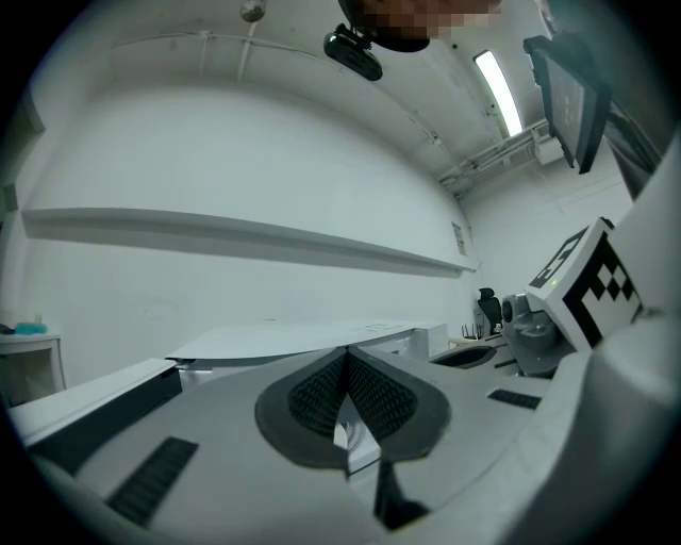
From where this photo was taken, how far away is pixel x=244, y=264? (Unit: feet) Roughly is fine.
3 ft
From the camera's viewpoint, is pixel x=386, y=147 closer in than pixel x=343, y=317?
A: No
B: Yes
A: No
whats closer to the camera pixel x=344, y=205 or pixel x=432, y=246
A: pixel x=344, y=205
B: pixel x=432, y=246
A: pixel x=344, y=205
